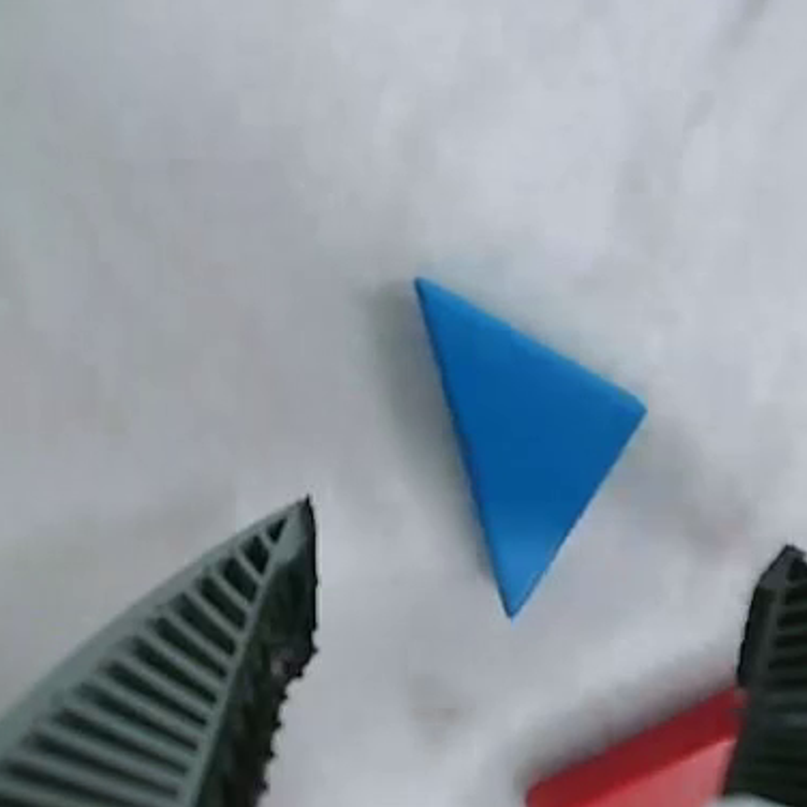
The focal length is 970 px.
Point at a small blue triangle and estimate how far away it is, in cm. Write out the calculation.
Location: (541, 428)
Opposite edges: (462, 448), (638, 399)
Size in the image = sqrt((638 - 462)**2 + (448 - 399)**2) = 183 px
Real size ~ 2.2 cm
Distance = focal length * real size / size in the image = 970 * 2.2 / 183 = 11.7 cm
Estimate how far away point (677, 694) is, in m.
0.134
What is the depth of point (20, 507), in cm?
13.1
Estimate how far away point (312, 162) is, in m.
0.121
